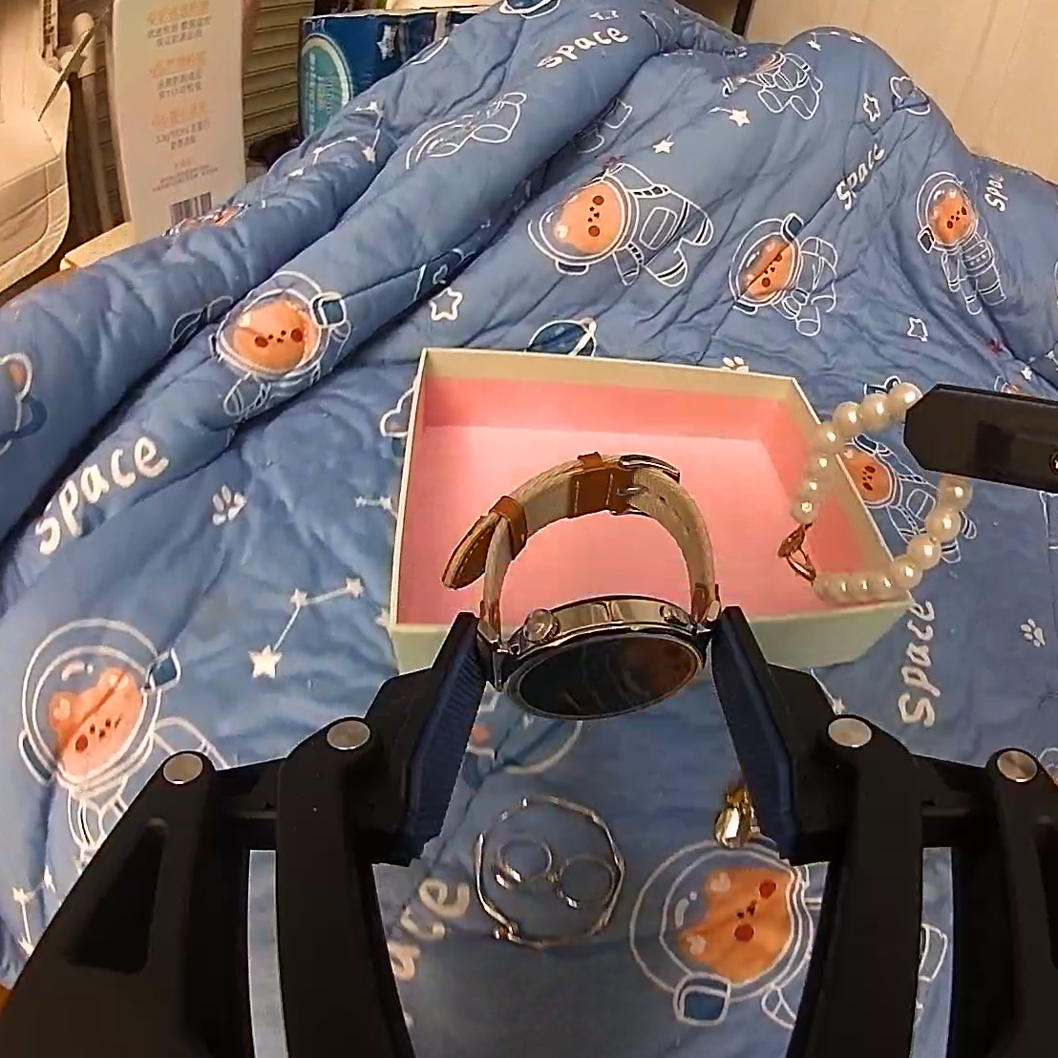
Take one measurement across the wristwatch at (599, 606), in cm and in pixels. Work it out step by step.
Physical span: about 6.0 cm
Edge pixels: (538, 475), (646, 707)
Span in pixels = sqrt((646 - 538)^2 + (707 - 475)^2) = 256 px
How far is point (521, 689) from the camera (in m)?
0.110
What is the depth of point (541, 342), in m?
0.365
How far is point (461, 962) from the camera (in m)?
0.130
